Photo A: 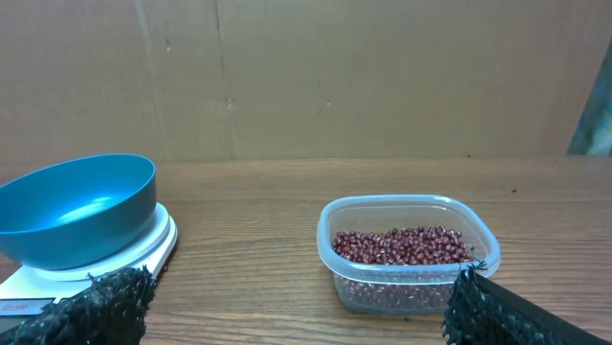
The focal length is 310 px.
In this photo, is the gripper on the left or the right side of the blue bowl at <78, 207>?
right

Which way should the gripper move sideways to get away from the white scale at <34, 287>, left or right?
right

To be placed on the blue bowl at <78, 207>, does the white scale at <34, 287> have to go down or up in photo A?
up

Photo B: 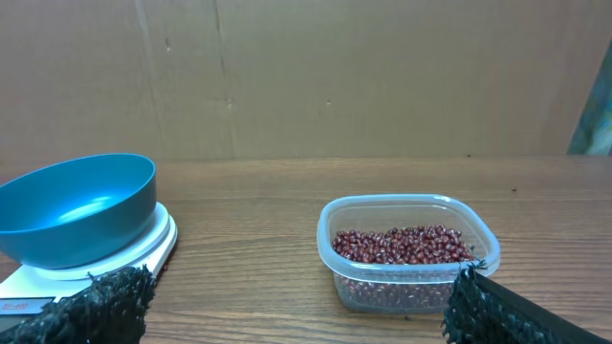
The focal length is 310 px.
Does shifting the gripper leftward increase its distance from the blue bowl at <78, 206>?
no

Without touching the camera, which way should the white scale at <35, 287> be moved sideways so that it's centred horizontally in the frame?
right

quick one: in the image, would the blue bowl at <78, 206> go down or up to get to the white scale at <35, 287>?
down

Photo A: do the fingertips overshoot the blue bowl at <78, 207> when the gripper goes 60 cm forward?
yes

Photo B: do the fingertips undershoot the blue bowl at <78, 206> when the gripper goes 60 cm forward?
no

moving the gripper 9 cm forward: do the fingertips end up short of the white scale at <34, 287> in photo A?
yes

